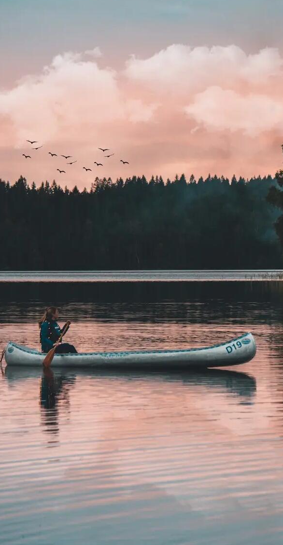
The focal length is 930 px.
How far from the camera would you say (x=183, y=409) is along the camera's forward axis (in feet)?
70.6

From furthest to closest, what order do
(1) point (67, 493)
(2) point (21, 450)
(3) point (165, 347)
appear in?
1. (3) point (165, 347)
2. (2) point (21, 450)
3. (1) point (67, 493)

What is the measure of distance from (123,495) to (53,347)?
55.1 feet

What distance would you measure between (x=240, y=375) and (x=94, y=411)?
8.69 metres

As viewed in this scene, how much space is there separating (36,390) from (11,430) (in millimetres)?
6960

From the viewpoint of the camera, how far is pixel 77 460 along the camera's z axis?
51.5ft

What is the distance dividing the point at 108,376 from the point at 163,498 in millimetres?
15365

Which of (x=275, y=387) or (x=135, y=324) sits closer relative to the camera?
(x=275, y=387)

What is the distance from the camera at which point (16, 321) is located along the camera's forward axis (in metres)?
54.2

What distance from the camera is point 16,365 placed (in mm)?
31200

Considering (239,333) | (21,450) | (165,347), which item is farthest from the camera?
(239,333)

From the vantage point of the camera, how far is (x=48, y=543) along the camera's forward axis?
11419 mm

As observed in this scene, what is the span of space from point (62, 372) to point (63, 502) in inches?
660

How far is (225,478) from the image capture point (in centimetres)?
1442

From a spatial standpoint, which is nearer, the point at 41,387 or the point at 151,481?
the point at 151,481

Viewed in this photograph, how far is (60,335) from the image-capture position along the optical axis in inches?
1191

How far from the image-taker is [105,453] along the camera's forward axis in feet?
53.0

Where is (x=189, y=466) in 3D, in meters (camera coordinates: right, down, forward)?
(0.79, 3.18, 15.18)

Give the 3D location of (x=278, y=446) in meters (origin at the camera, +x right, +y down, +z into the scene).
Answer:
(2.50, 3.16, 16.86)

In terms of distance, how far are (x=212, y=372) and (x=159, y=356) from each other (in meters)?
1.86

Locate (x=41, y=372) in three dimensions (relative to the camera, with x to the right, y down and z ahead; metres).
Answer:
(-3.23, 3.23, 29.96)

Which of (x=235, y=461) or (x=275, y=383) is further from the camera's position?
(x=275, y=383)

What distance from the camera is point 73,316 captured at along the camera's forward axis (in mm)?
59562
